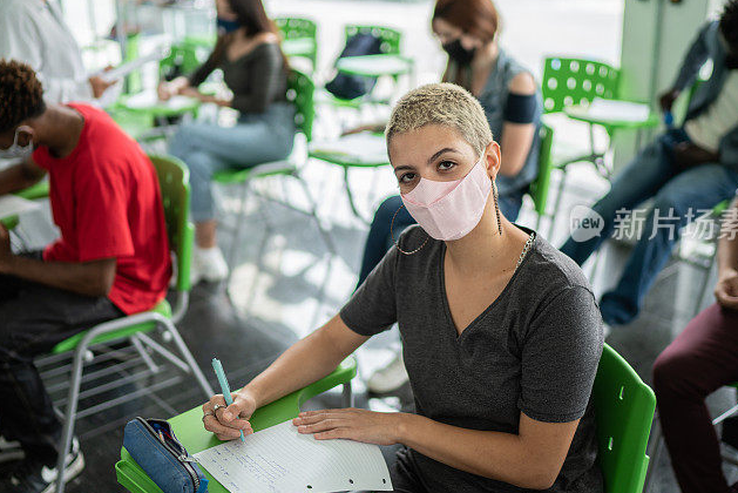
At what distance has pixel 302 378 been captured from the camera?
5.37ft

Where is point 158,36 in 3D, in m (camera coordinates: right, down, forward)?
(-1.77, -1.77, 6.89)

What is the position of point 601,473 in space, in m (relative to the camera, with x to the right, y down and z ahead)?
(0.42, 0.41, 1.50)

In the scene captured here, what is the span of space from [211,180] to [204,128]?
249 millimetres

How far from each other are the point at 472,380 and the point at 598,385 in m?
0.24

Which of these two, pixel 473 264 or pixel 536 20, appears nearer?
pixel 473 264

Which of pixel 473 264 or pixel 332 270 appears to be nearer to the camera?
pixel 473 264

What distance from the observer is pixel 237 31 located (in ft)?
13.4

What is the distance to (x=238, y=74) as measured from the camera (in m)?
4.04

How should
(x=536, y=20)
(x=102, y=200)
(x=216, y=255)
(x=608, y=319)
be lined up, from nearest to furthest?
(x=102, y=200) → (x=608, y=319) → (x=216, y=255) → (x=536, y=20)

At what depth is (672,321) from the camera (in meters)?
3.49

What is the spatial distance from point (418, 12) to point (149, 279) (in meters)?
4.38

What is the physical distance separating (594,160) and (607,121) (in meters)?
0.31

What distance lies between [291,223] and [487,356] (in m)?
3.22

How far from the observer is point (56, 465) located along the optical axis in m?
2.50

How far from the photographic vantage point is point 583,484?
1.47 m

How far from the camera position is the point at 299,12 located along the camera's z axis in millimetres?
7161

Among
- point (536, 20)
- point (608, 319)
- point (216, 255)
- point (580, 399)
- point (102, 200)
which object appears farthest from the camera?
point (536, 20)

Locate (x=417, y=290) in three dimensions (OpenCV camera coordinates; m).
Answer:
(0.09, 0.08, 1.59)

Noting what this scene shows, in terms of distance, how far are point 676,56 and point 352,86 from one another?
71.7 inches

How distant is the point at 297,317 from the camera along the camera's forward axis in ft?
11.7

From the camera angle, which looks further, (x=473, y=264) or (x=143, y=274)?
(x=143, y=274)

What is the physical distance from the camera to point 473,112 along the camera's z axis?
1459 mm
